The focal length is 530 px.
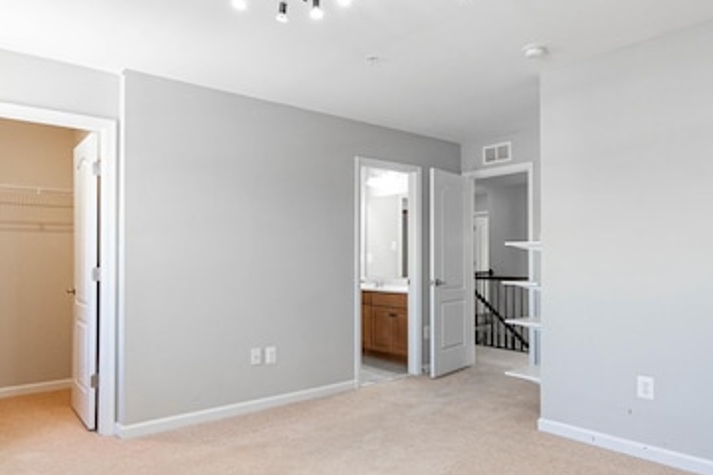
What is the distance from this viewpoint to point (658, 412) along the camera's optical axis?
2.96m

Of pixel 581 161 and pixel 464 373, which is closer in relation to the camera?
pixel 581 161

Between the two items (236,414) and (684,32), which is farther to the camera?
(236,414)

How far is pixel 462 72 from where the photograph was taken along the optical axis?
11.9ft

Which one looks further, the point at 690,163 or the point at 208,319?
the point at 208,319

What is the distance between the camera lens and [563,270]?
11.3ft

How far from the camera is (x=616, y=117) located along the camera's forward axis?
3.22m

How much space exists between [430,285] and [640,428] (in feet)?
8.30

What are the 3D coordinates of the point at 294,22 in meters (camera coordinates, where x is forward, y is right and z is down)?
(2.90, -0.32, -1.14)

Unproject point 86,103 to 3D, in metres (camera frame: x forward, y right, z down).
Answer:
(3.55, -1.74, -0.86)

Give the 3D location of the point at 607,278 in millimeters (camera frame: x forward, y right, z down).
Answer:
(3232, 1562, 256)

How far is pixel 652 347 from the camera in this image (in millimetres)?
3002

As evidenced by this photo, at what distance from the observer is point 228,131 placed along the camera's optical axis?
4.06m

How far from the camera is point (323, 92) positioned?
13.3ft

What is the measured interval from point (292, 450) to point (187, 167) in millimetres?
2065

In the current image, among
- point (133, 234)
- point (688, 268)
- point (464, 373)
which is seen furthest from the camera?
point (464, 373)

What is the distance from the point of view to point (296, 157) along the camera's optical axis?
14.6ft

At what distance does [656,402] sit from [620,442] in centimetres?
34

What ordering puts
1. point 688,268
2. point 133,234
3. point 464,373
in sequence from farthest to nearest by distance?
point 464,373 → point 133,234 → point 688,268

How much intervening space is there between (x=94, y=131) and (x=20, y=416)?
2.17 metres

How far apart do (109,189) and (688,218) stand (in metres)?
3.55

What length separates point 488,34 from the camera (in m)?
3.01

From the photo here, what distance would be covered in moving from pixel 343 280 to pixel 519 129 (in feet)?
7.41
